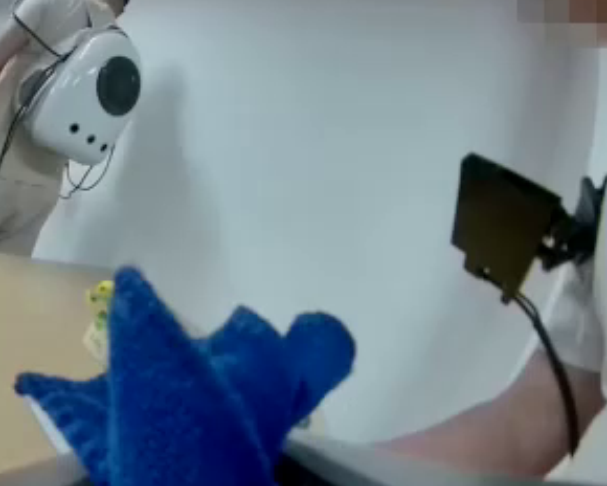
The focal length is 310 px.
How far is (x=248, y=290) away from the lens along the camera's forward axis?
101.9 cm

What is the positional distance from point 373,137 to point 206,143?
0.583m

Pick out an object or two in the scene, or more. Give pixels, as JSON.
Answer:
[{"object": "cloth", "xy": [193, 478]}]

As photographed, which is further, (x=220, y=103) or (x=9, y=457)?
(x=220, y=103)

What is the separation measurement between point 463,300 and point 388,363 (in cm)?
28.2

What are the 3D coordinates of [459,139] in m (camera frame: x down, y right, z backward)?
(-0.316, 0.488, -0.983)

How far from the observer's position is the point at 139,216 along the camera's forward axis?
1.128 m

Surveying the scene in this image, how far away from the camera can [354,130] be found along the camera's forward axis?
1.040m

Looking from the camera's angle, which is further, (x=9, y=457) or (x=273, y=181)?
(x=273, y=181)

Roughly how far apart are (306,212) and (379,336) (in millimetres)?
436

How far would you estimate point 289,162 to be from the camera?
3.477ft

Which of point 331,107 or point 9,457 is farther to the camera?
point 331,107

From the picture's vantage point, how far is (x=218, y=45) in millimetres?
1187

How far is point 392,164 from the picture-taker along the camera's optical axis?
1006 millimetres

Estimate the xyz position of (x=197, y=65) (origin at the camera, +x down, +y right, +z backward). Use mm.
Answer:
(-749, -393, -1188)

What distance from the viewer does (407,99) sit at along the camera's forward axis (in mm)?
1025

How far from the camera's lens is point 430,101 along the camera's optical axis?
1.013 m

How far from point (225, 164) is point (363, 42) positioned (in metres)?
0.657
